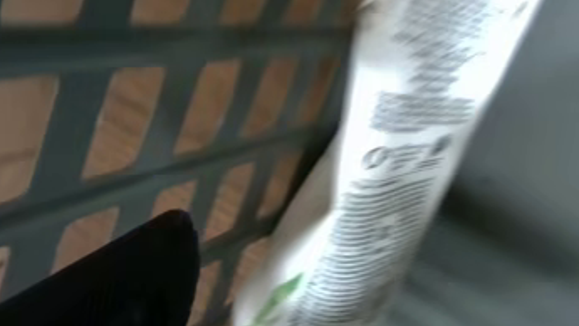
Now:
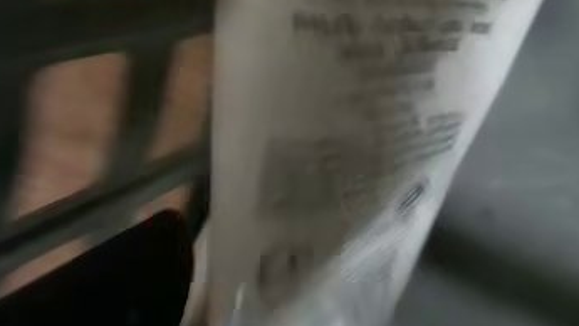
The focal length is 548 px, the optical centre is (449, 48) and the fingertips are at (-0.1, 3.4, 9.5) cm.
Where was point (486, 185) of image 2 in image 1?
[485, 162]
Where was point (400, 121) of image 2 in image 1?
[439, 96]
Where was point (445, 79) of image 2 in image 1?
[463, 76]
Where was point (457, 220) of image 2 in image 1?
[465, 186]
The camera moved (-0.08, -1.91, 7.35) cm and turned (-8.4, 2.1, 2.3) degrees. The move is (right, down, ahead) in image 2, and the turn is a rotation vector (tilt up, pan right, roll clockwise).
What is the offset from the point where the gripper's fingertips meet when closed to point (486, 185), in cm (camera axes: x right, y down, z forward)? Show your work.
Match in image 1: (485, 162)
Lens distortion: small
Corrected for the turn = (485, 162) rotated by (8.4, -2.1, -2.3) degrees = (467, 79)
Shift in y = 79 - 185 = -106 px
Pixels from centre = 79 - 48 = 31 px
Depth = (focal length · move down - pixels from centre · move ahead) / shift = (548 · (-1.91) - 31 · 7.35) / (-106) = (-1046.68 - 227.85) / (-106) = -1274.53 / (-106) = 12.0 cm
Right of the camera = (x - centre x) · depth / focal length = (486 - 449) · 12.0 / 548 = 0.8 cm
Down from the camera = (y - centre y) · depth / focal length = (185 - 48) · 12.0 / 548 = 3.0 cm
Offset = (right, down, depth) - fingertips = (0.8, 3.0, 12.0) - (-0.1, 3.4, 9.5) = (0.9, -0.4, 2.5) cm
Between the fingers? no
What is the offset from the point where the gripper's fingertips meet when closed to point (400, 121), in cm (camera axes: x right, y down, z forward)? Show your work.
Match in image 1: (439, 96)
Lens distortion: small
Corrected for the turn = (439, 96) rotated by (8.4, -2.1, -2.3) degrees = (419, 16)
Shift in y = 16 - 121 = -105 px
Pixels from centre = 16 - 48 = -32 px
Depth = (focal length · move down - pixels from centre · move ahead) / shift = (548 · (-1.91) - (-32) · 7.35) / (-105) = (-1046.68 - (-235.2)) / (-105) = -811.48 / (-105) = 7.7 cm
Right of the camera = (x - centre x) · depth / focal length = (400 - 449) · 7.7 / 548 = -0.7 cm
Down from the camera = (y - centre y) · depth / focal length = (121 - 48) · 7.7 / 548 = 1.0 cm
Offset = (right, down, depth) - fingertips = (-0.7, 1.0, 7.7) - (-0.1, 3.4, 9.5) = (-0.6, -2.4, -1.8) cm
Between the fingers? no
